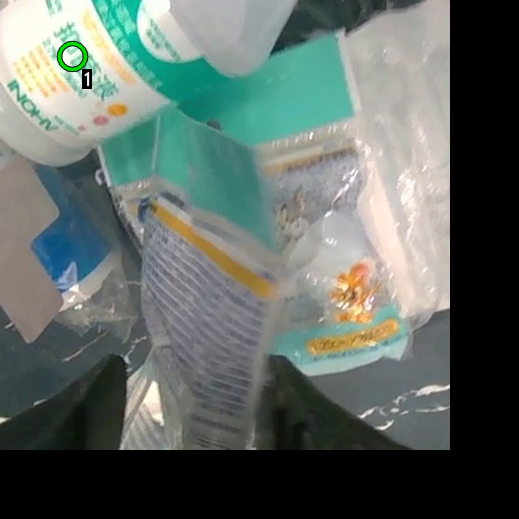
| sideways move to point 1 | 2.3 cm left |
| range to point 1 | 11.9 cm |
